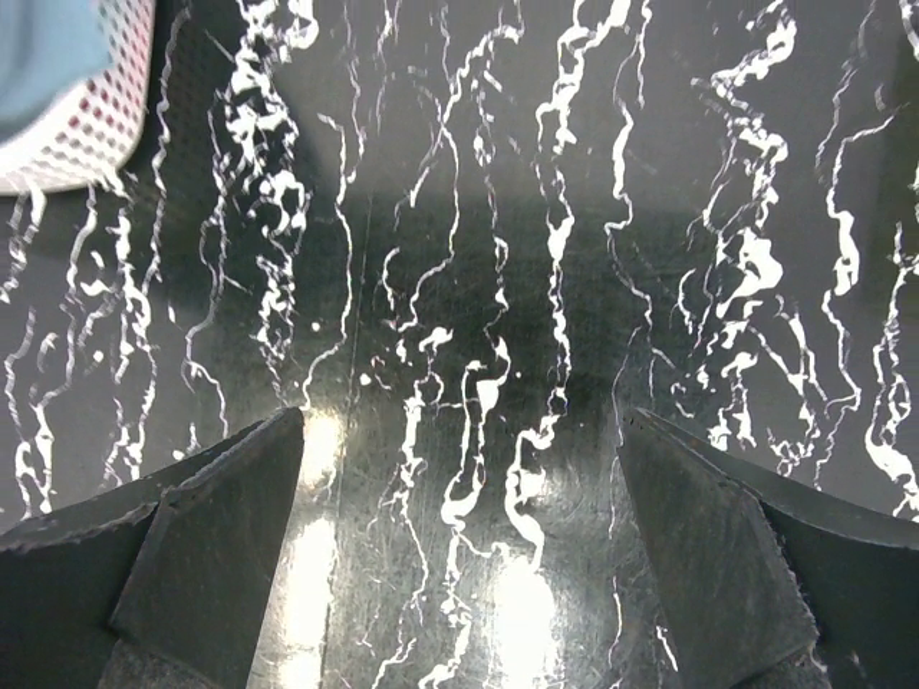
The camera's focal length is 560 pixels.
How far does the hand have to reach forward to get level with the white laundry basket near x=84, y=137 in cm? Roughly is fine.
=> around 23 centimetres
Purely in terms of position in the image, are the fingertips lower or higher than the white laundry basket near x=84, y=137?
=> lower
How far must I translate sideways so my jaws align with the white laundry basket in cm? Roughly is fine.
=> left by 23 centimetres
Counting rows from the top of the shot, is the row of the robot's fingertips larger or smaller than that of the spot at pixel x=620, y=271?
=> larger
